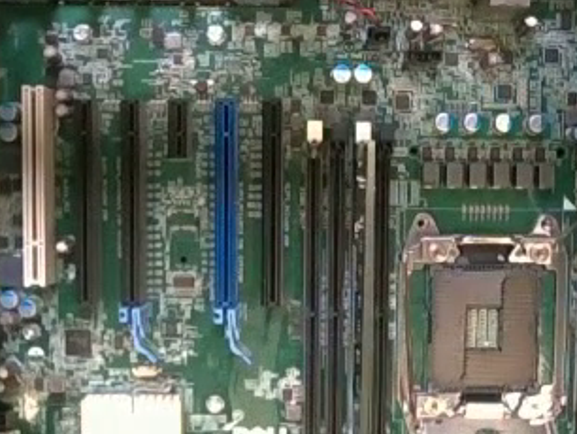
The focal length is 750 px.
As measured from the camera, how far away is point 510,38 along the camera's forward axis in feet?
1.087

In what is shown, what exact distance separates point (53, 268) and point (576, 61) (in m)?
0.249

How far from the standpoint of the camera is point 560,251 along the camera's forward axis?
33.2cm

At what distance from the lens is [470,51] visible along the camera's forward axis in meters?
0.331

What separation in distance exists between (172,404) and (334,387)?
0.240 feet

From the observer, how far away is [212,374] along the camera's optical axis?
33.4 cm

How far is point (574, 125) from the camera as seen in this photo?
331 mm

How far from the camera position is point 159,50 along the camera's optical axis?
331 millimetres

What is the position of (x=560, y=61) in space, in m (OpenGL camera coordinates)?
(0.122, 0.069, -0.332)

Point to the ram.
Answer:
[370, 293]

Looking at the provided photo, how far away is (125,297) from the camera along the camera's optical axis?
0.326m

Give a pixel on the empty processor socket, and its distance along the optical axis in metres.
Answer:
[479,329], 0.332 metres

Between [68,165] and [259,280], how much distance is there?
9.9cm

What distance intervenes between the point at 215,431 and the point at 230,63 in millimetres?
165

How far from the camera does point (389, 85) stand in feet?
1.088

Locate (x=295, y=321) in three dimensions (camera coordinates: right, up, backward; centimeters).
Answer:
(0.3, -4.7, -33.4)
